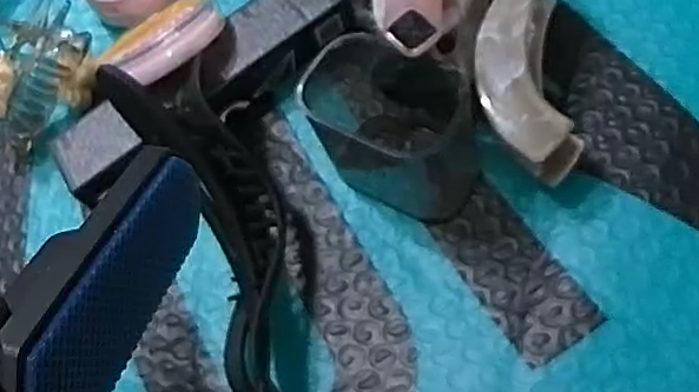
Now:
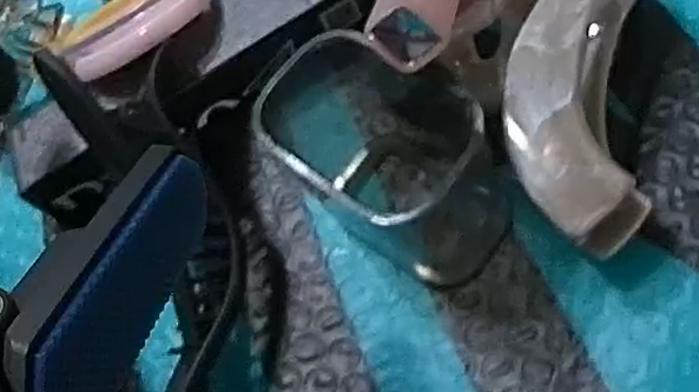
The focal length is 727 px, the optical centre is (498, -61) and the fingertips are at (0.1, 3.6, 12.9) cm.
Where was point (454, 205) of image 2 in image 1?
[450, 153]
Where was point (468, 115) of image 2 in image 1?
[456, 85]
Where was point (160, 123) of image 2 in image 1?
[209, 116]
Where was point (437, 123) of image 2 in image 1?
[420, 101]
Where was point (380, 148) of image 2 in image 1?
[371, 128]
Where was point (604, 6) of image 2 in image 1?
[535, 9]
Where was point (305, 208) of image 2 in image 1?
[319, 178]
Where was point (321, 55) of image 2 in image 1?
[339, 54]
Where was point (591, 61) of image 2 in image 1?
[531, 48]
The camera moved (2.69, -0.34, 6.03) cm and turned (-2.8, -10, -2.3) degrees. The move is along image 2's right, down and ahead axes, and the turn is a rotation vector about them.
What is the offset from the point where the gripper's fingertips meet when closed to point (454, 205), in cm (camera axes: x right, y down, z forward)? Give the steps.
Same point in image 1: (450, 153)
Lens distortion: small
With the camera's turn undone = (450, 153) rotated by (2.8, 10, 2.3) degrees = (569, 116)
Disparity in x = 569 - 454 = 115 px
Pixels from centre = 569 - 498 = 71 px
Depth = (focal length * move right - pixels from centre * move ahead) / disparity = (727 * 2.69 - 71 * 6.03) / 115 = (1955.63 - 428.13) / 115 = 1527.5 / 115 = 13.3 cm
Right of the camera ≈ -0.8 cm
Down from the camera ≈ 5.1 cm
Offset = (right, down, depth) - fingertips = (-0.8, 5.1, 13.3) - (0.1, 3.6, 12.9) = (-0.9, 1.5, 0.4) cm
Between the fingers? maybe
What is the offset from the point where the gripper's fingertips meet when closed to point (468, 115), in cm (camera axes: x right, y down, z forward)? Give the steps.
Same point in image 1: (456, 85)
Lens distortion: small
With the camera's turn undone = (456, 85) rotated by (2.8, 10, 2.3) degrees = (578, 50)
Disparity in x = 578 - 468 = 110 px
Pixels from centre = 578 - 498 = 80 px
Depth = (focal length * move right - pixels from centre * move ahead) / disparity = (727 * 2.69 - 80 * 6.03) / 110 = (1955.63 - 482.4) / 110 = 1473.23 / 110 = 13.4 cm
Right of the camera = (x - centre x) * depth / focal length = (468 - 498) * 13.4 / 727 = -0.6 cm
Down from the camera = (y - centre y) * depth / focal length = (115 - (-61)) * 13.4 / 727 = 3.2 cm
Offset = (right, down, depth) - fingertips = (-0.6, 3.2, 13.4) - (0.1, 3.6, 12.9) = (-0.7, -0.4, 0.5) cm
Between the fingers? maybe
